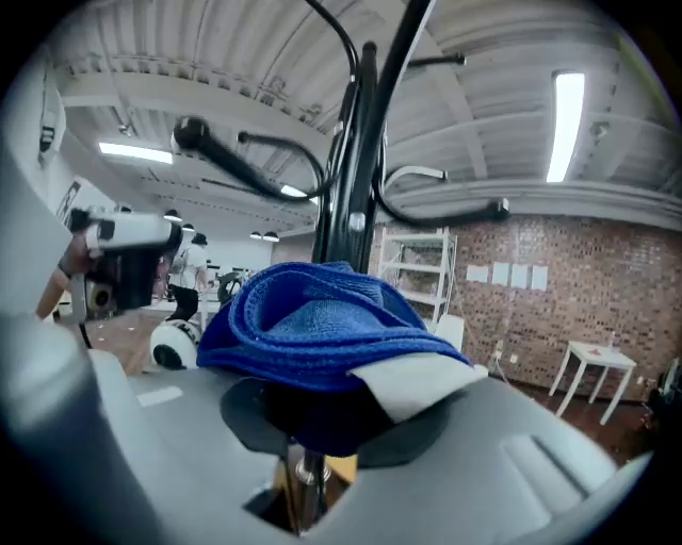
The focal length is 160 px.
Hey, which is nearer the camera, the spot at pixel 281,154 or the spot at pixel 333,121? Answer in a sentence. The spot at pixel 333,121 is the nearer one.
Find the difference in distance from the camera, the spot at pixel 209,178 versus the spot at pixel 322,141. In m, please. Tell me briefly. Close to 0.72 metres.
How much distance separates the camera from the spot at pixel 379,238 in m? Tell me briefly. 3.04 metres.
